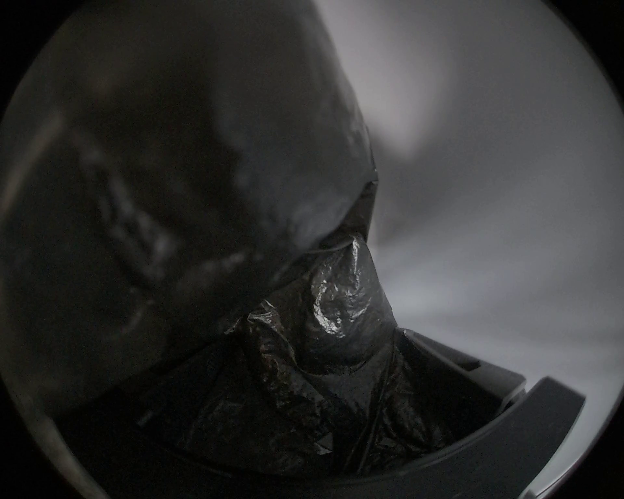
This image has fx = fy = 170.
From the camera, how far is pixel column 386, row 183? The depth is 18.7 centimeters.
